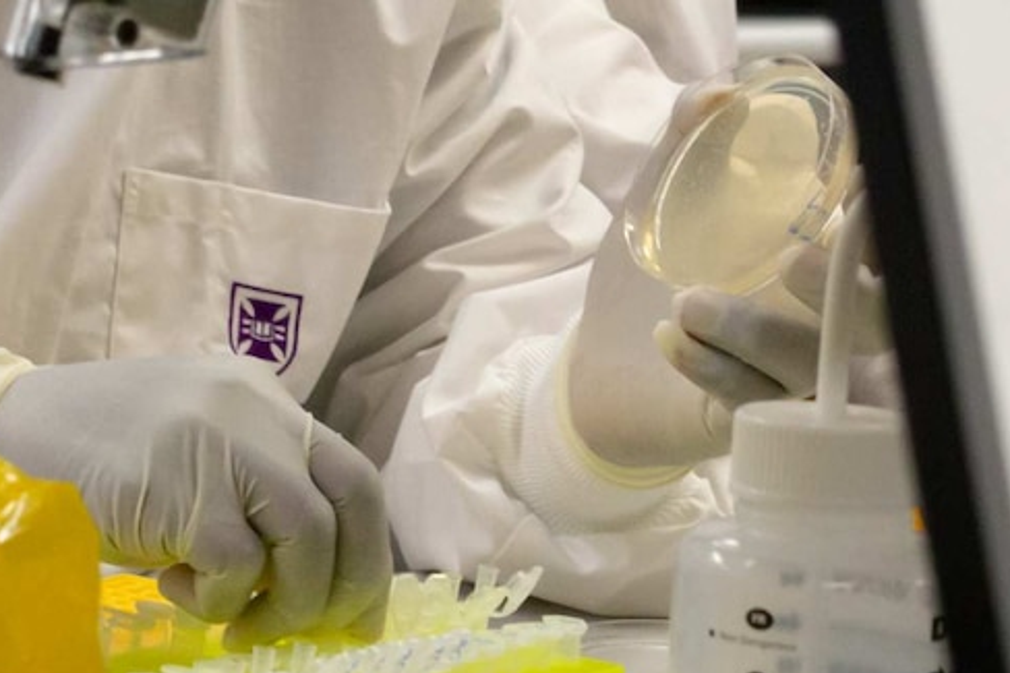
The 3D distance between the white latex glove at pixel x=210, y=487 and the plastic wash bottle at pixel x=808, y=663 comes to 351 mm.
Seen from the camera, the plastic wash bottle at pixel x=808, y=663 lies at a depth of 668 mm.
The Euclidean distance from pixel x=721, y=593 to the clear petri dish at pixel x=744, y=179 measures 342 mm.
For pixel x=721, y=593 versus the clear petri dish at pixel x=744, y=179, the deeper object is the clear petri dish at pixel x=744, y=179.
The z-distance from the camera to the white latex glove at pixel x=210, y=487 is 984 mm.
